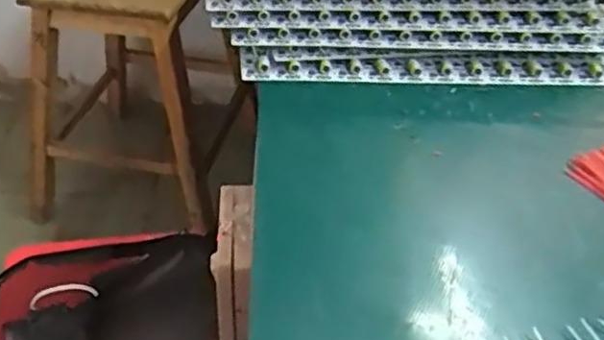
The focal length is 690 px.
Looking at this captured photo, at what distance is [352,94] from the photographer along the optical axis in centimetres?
50.2

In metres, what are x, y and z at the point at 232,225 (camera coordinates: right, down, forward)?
(-0.046, 0.036, 0.450)

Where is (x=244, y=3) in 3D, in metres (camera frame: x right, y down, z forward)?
(-0.045, -0.126, 0.522)

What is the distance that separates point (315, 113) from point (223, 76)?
110.2 centimetres

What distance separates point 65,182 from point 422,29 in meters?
1.050

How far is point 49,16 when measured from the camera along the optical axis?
112.0 centimetres

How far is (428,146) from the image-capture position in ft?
1.500

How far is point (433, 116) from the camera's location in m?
0.483

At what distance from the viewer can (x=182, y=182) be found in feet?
4.174

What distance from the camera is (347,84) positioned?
0.509 metres

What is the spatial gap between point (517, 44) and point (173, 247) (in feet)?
1.323

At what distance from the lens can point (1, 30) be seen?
5.240 ft

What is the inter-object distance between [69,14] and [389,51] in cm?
75.9

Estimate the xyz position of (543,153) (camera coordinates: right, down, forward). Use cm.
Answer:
(15.0, -1.0, 45.3)

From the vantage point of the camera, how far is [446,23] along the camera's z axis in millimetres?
530

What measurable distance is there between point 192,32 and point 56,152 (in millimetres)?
383

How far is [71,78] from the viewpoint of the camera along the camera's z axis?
1713 millimetres
